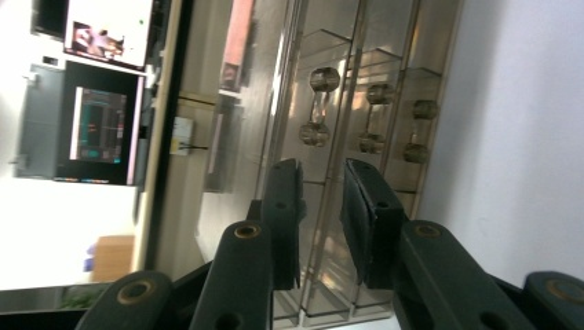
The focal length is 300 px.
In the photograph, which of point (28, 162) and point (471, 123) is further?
point (28, 162)

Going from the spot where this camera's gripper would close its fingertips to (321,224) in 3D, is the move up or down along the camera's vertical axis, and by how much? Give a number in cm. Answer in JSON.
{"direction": "down", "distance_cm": 2.3}

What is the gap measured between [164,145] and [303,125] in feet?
3.999

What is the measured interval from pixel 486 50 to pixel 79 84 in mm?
1820

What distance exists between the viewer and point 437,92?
0.578 feet

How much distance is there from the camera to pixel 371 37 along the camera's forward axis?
0.483ft

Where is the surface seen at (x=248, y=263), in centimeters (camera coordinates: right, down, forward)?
(-0.9, 2.0, 6.1)

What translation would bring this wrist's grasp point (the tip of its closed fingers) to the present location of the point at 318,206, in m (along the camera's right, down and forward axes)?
(0.003, 0.013, 0.033)

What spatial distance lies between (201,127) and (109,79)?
68.6 centimetres

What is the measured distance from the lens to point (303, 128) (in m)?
0.128

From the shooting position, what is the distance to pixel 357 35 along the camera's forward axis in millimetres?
136

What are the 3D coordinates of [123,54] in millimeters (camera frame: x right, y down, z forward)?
(-848, -558, 1490)

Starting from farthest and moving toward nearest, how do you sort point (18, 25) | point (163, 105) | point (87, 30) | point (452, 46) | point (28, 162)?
point (28, 162) > point (18, 25) > point (87, 30) > point (163, 105) > point (452, 46)

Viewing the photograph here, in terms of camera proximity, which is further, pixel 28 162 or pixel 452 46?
pixel 28 162

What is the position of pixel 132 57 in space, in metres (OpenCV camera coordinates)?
(-0.808, -0.550, 1.507)

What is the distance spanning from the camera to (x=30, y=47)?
3144 millimetres

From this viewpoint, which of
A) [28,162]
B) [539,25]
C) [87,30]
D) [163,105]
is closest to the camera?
[539,25]

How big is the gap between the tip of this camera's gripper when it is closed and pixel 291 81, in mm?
43

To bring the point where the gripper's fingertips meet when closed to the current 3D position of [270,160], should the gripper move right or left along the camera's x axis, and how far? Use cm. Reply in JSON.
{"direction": "left", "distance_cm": 1.9}

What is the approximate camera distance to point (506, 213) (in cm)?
14.3

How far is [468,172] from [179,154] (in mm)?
1233

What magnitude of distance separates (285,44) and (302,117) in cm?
3.0

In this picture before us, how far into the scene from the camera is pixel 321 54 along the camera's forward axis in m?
0.125

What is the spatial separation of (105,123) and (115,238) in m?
2.473

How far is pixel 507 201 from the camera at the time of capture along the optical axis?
5.61 inches

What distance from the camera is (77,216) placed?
352.0 centimetres
